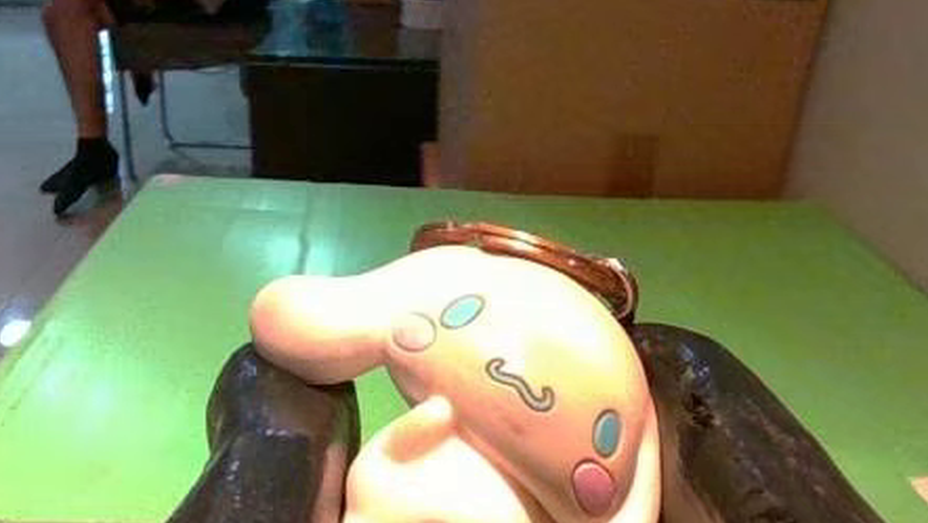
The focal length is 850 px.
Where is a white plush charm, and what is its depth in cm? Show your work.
Pixel: (519, 461)
Edge pixels: (348, 496), (656, 433)
Size in pixels = √((656 − 348)² + (496 − 433)²) = 314 px
Physical size ≈ 3.0 cm
Distance = focal length × physical size ÷ size in pixels = 850 × 3.0 ÷ 314 = 8.1 cm
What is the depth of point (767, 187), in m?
0.840
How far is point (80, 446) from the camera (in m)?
0.417
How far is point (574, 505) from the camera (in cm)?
8.0
